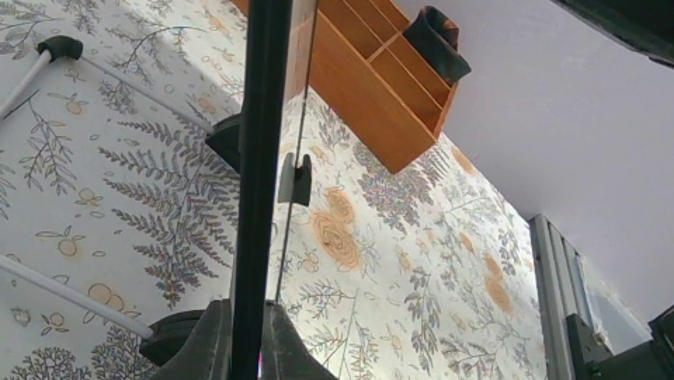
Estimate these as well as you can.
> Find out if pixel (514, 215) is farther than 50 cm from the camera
yes
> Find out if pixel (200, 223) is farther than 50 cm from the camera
no
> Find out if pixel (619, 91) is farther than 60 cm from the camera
yes
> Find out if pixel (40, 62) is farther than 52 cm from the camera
no
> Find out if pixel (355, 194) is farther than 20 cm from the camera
yes
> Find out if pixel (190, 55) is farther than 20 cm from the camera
yes
